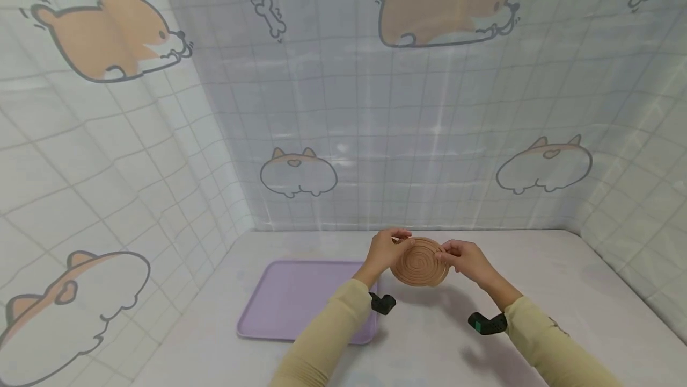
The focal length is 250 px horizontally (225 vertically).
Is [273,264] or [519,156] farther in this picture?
[273,264]

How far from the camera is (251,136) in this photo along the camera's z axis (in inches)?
23.95

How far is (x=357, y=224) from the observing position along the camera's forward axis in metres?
0.768

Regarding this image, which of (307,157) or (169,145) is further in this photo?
(307,157)

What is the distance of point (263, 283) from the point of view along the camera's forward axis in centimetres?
63.7

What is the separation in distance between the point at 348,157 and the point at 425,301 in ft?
1.344

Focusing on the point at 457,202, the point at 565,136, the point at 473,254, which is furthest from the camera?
the point at 457,202

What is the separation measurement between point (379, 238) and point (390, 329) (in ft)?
0.704

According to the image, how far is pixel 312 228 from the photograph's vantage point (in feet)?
2.639

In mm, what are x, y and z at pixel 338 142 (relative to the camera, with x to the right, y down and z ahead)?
(-36, -136, 602)

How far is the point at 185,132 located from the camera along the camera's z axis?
53.9 cm

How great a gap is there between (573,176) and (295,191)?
0.711 meters

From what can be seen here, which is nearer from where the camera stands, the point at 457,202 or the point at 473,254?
the point at 473,254

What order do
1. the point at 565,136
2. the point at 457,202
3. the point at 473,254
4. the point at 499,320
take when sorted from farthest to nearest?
1. the point at 457,202
2. the point at 565,136
3. the point at 473,254
4. the point at 499,320

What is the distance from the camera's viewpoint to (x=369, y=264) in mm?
446

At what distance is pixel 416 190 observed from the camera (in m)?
0.670

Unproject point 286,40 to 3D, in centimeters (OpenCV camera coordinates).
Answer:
(-12.5, -31.8, 46.7)

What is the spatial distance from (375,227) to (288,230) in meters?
0.287

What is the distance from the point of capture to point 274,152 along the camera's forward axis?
0.623 metres

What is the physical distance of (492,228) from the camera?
2.413ft

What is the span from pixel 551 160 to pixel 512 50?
302mm

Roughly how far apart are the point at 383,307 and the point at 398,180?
1.128 feet

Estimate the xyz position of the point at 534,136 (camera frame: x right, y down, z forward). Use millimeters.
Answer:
(403, -140, 553)
